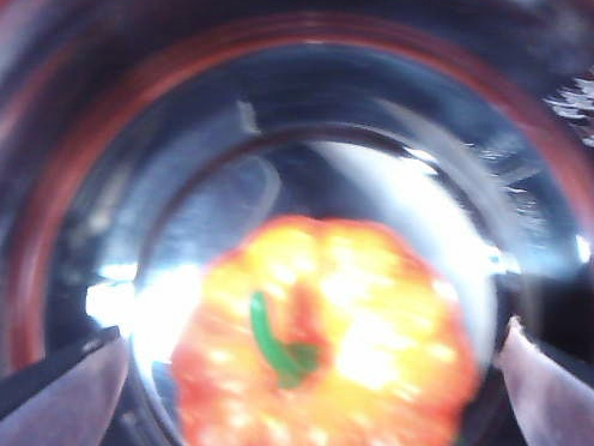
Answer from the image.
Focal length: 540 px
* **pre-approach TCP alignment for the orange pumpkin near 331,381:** 0.003 meters right, 0.003 meters down
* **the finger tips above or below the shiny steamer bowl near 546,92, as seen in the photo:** below
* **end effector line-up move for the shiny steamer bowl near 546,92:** 0.066 meters right, 0.054 meters up
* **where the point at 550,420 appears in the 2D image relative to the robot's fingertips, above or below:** below
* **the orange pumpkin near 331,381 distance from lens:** 0.122 meters
